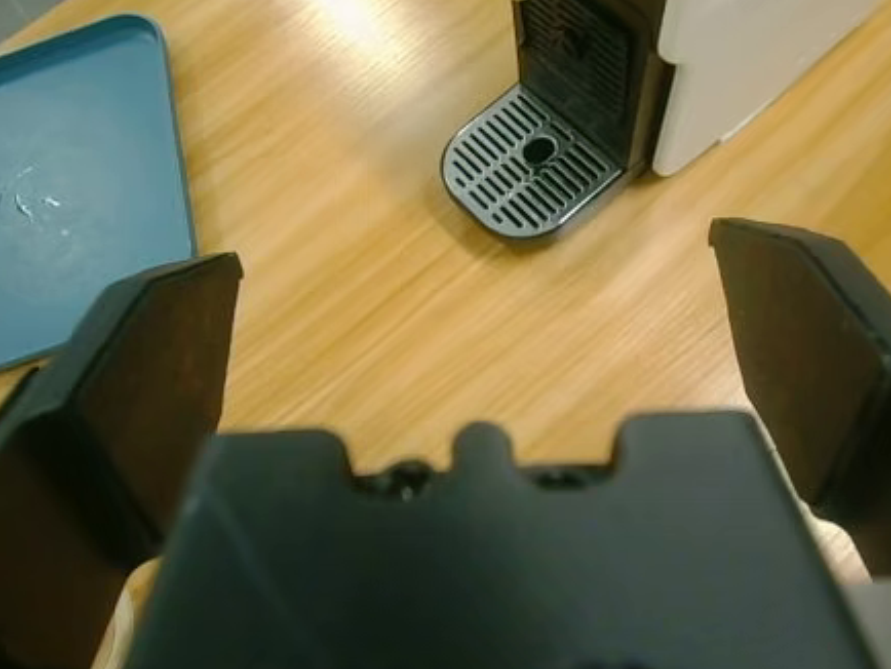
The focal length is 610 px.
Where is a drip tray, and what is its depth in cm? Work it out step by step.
Position in the image: (522, 169)
Endpoints: (479, 221), (567, 124)
Size in pixels = sqrt((567 - 479)^2 + (221 - 124)^2) = 131 px
Physical size: about 7.3 cm
Distance = focal length * physical size / size in pixels = 610 * 7.3 / 131 = 34.0 cm
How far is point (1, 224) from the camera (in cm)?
38.8
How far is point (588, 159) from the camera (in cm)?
32.5
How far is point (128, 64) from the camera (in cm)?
42.4
